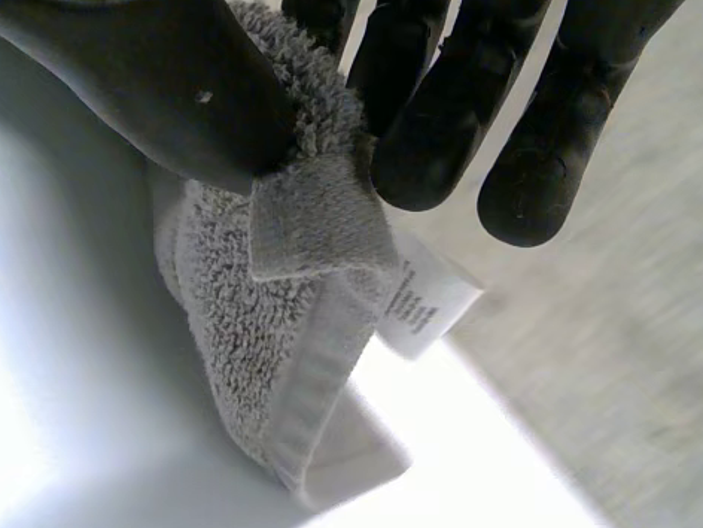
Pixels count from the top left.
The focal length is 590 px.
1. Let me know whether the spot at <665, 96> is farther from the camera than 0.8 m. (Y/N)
N.
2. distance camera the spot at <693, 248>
0.572 m.
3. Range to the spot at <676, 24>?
0.564 m.
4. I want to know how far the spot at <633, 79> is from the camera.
0.587 m.
